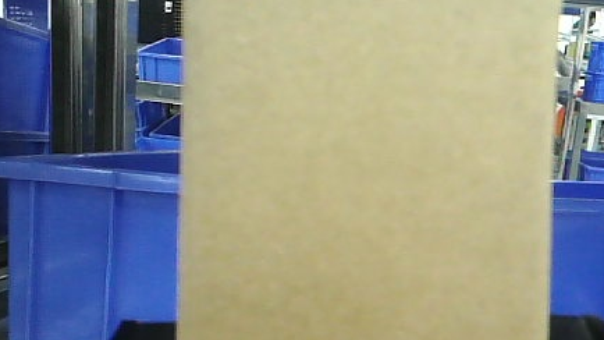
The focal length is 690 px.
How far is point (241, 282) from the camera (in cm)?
8.7
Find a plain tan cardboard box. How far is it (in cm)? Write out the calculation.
Location: (373, 3)
Edges: (184, 196), (549, 199)
Span in pixels = sqrt((549 - 184)^2 + (199 - 196)^2) = 365 px
True span ≈ 4.6 cm
Depth = focal length * true span / span in pixels = 690 * 4.6 / 365 = 8.7 cm
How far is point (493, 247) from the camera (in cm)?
8.6
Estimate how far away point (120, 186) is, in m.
0.556
